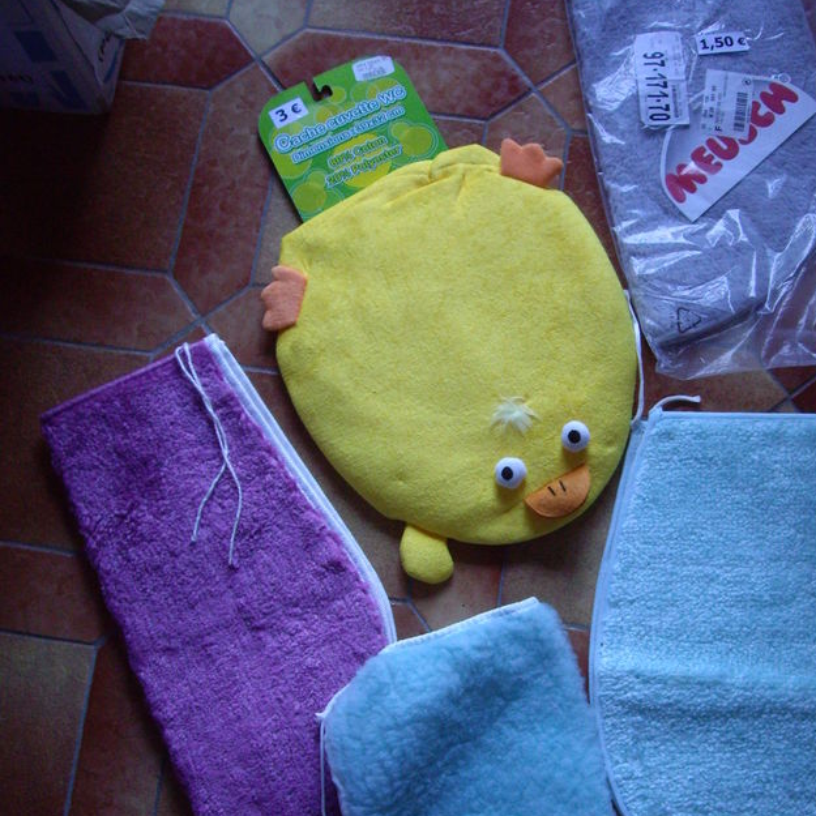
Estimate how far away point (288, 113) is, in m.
1.54
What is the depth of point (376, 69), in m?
1.55
